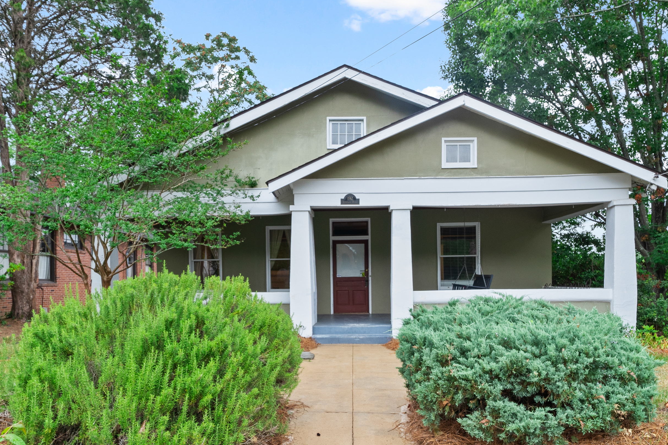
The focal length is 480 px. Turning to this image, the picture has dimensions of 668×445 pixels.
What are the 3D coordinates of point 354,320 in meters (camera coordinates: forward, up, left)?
(11.29, -2.30, -0.50)

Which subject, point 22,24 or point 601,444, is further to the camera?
point 22,24

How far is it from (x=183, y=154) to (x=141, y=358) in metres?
8.05

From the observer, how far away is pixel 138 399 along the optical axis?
9.85ft

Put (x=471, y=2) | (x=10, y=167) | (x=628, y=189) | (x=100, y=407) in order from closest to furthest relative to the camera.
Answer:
(x=100, y=407) < (x=628, y=189) < (x=10, y=167) < (x=471, y=2)

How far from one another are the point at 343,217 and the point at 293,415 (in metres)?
7.66

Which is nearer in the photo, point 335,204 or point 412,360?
point 412,360

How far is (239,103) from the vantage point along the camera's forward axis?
20.1 m

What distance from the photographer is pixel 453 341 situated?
166 inches

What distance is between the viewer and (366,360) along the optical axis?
8.38 meters

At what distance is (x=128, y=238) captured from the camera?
946 centimetres

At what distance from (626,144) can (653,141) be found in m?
1.19

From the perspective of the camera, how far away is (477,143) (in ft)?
33.5

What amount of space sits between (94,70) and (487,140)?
11.9 metres

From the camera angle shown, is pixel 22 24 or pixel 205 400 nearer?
pixel 205 400

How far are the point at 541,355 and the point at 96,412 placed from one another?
3234 millimetres

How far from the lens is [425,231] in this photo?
12.7 meters

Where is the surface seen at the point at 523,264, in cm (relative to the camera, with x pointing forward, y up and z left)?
(1258, -112, -502)

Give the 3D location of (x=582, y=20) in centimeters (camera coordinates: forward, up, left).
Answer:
(1497, 651, -802)

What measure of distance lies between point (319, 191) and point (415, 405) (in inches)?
229

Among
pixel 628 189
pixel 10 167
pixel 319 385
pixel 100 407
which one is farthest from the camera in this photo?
pixel 10 167

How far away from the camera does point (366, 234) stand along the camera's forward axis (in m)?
12.6

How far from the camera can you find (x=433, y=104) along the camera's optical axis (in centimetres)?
1138
